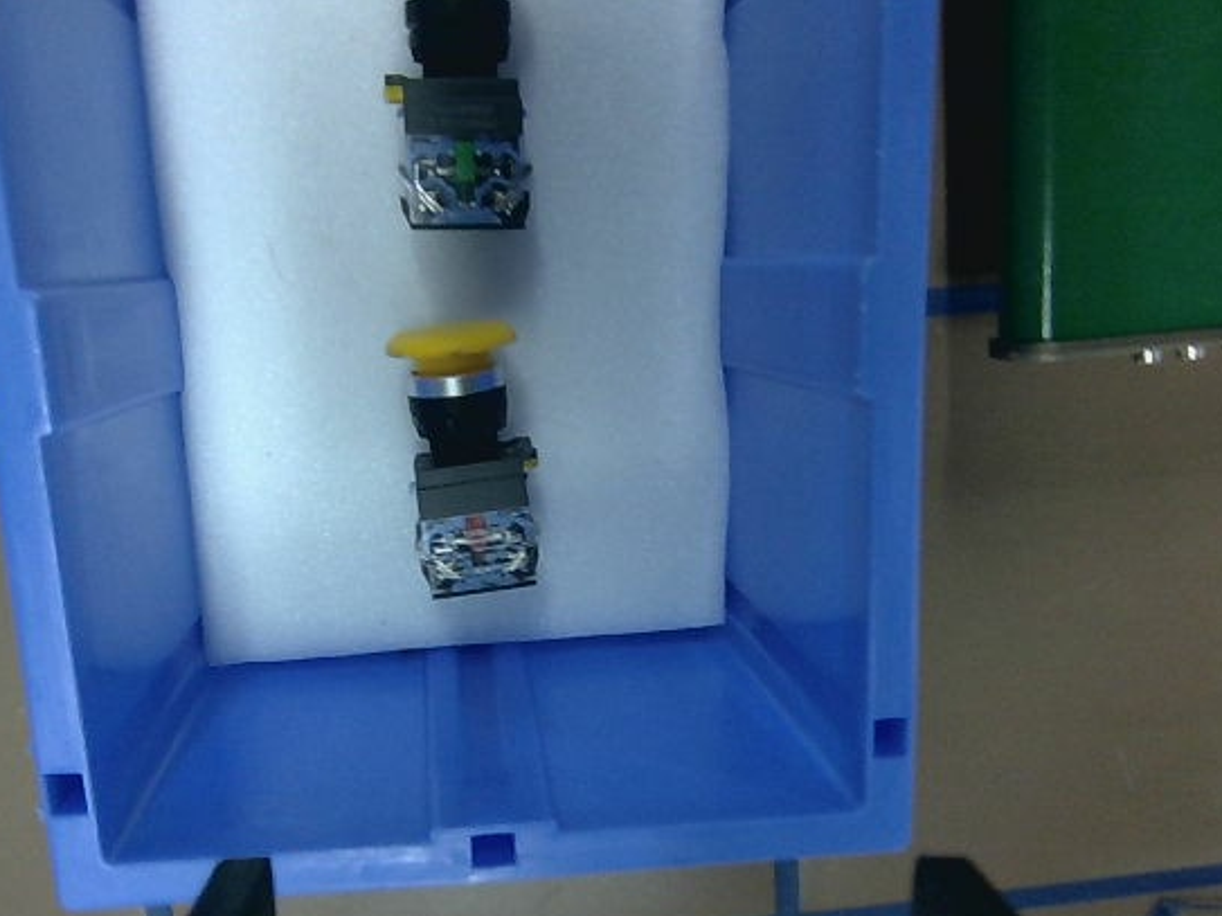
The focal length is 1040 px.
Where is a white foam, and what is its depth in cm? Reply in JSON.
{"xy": [298, 264], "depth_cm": 32.2}
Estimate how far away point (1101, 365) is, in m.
0.375
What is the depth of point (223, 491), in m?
0.334
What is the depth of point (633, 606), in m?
0.350
